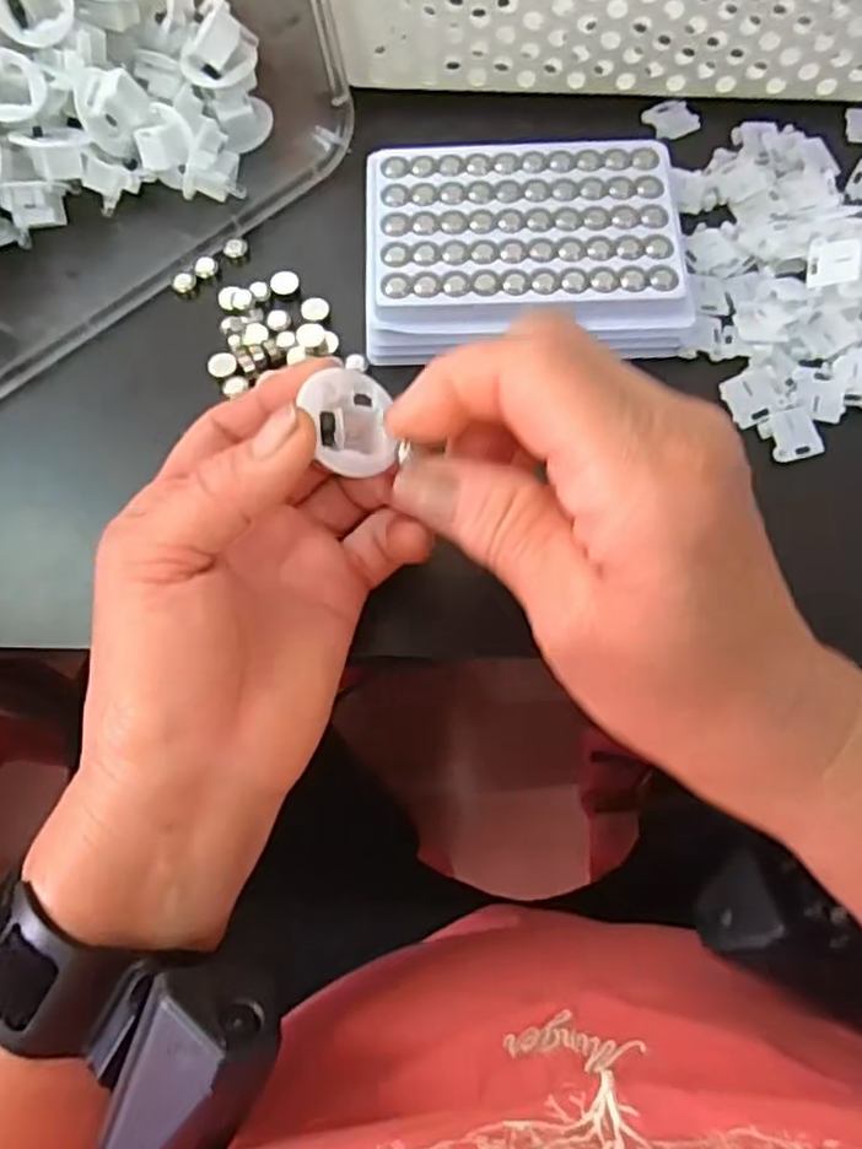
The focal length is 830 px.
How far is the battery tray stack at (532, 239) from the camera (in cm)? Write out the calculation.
Edge pixels: (365, 259), (684, 249)
True size ≈ 13.1 cm
Apparent size = sqrt((684 - 365)^2 + (259 - 249)^2) = 319 px
Distance from the camera = focal length * true size / apparent size = 830 * 13.1 / 319 = 34.1 cm
